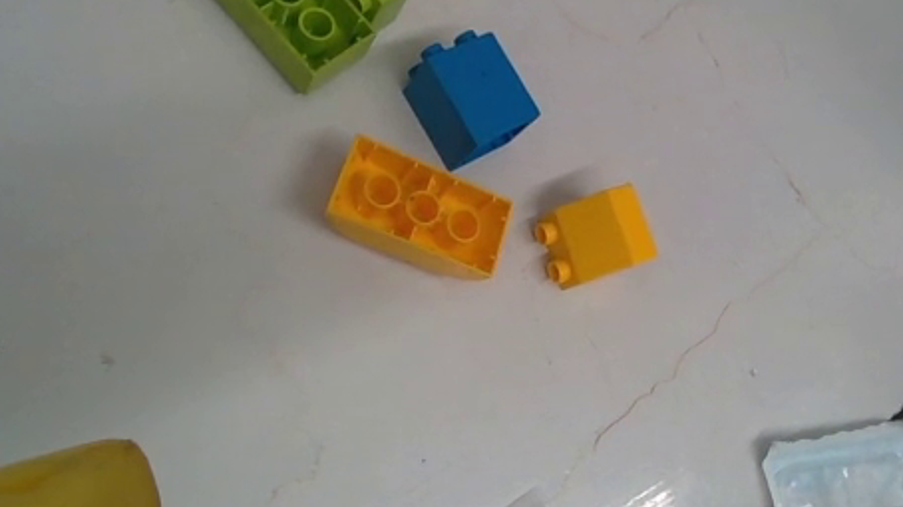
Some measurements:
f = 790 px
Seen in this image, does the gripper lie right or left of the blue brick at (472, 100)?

right

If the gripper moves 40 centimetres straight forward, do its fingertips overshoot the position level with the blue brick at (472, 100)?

Yes

